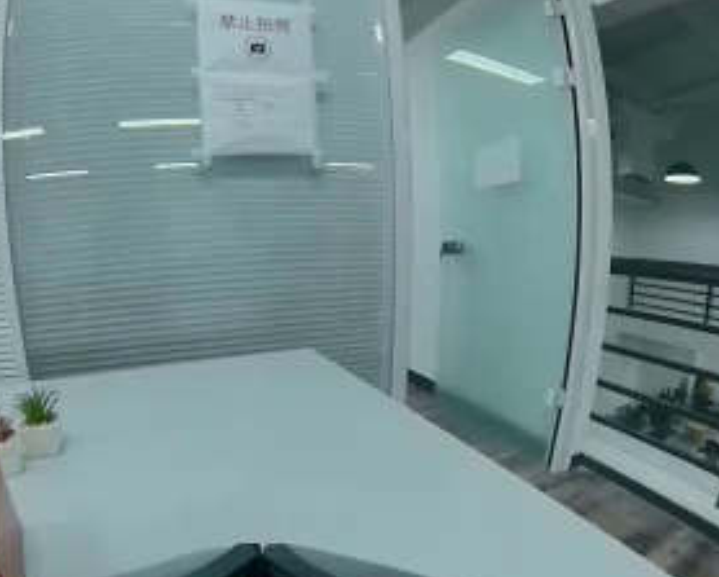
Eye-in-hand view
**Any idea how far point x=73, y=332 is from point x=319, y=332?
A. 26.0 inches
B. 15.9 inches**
A

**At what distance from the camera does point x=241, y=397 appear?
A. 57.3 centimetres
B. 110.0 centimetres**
A

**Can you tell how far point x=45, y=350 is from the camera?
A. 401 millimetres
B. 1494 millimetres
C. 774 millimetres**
C

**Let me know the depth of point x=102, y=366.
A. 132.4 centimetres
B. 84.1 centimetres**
B

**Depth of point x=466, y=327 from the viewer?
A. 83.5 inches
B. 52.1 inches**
A

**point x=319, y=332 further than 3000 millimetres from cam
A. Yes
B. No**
B

